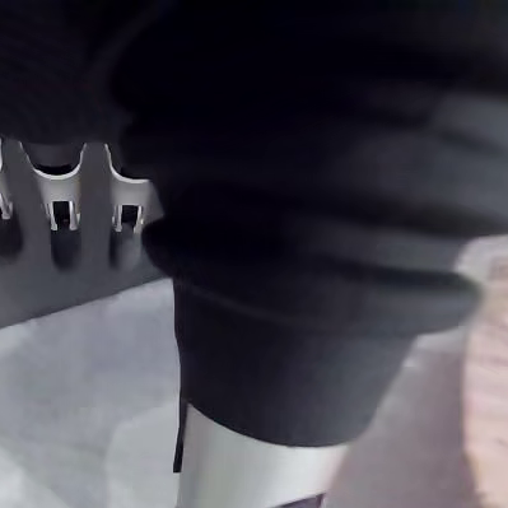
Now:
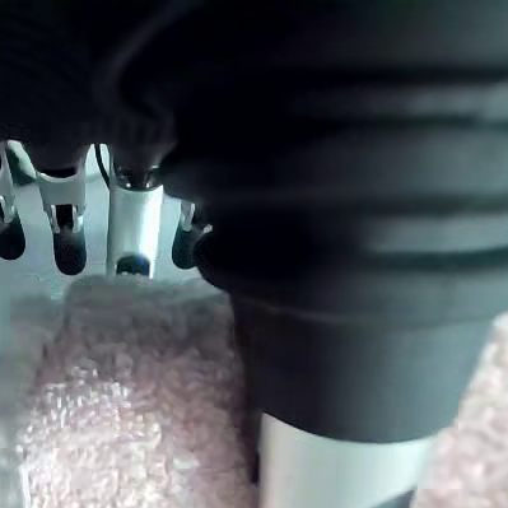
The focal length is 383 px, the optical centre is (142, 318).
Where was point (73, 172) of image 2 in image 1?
on the gripper
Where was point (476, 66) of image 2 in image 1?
on the gripper
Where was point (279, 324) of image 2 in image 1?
on the gripper
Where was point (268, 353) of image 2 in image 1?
on the gripper
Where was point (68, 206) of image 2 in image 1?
on the gripper
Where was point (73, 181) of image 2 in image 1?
on the gripper
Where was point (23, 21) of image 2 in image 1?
on the gripper
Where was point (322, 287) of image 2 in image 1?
on the gripper
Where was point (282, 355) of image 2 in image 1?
on the gripper
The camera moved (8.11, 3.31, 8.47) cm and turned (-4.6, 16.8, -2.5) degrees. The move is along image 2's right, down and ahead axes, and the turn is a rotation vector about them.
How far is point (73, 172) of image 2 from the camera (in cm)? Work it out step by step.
Match in image 1: it moves with the camera, so can't triangulate
Depth by eye ≈ 12.7 cm
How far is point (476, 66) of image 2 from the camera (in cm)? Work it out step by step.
Match in image 1: it moves with the camera, so can't triangulate
Depth by eye ≈ 4.0 cm
